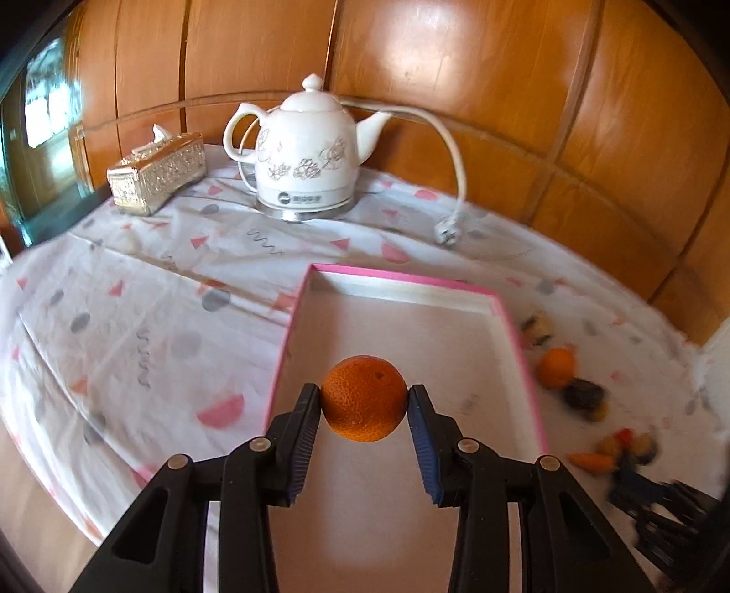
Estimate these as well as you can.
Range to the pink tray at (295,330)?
8.3 in
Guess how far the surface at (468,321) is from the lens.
10.4 in
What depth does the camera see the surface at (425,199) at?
16.3 in
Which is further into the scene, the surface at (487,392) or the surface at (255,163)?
The surface at (255,163)
